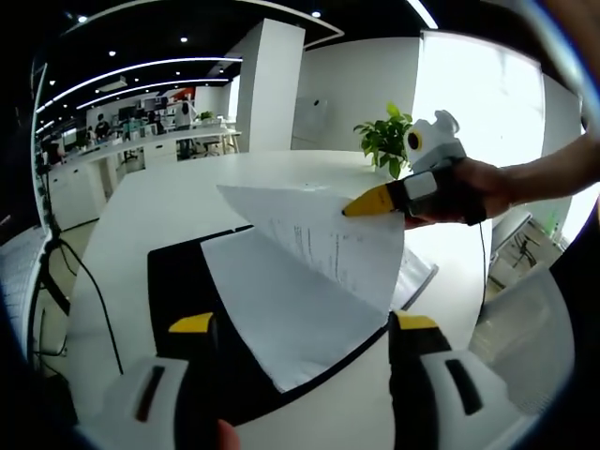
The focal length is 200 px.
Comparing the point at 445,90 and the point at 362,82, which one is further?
the point at 362,82

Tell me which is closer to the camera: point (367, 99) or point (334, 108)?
point (367, 99)

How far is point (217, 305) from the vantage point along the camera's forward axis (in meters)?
0.23

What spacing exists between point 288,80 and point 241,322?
3149 millimetres

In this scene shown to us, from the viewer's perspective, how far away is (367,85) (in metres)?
2.27

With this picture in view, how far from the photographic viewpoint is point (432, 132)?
0.580 ft

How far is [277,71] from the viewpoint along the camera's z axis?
2205 millimetres

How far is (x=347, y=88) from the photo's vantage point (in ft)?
8.27

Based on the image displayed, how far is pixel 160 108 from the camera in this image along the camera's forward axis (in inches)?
122.88

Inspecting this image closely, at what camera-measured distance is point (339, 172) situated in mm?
862

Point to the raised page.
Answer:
(309, 272)

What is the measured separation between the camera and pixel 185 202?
46.2 cm

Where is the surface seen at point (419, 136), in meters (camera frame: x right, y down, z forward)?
(0.143, -0.108, 0.194)

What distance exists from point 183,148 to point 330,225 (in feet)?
14.89

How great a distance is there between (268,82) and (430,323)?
9.996ft

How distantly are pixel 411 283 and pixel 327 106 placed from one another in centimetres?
333.7

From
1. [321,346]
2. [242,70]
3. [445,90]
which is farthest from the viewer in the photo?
[242,70]

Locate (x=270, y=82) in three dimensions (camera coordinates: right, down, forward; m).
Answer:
(-0.459, -2.020, 2.265)

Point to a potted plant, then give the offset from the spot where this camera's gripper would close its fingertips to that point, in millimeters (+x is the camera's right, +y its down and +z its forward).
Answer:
[382, 142], offset (363, -438, 682)
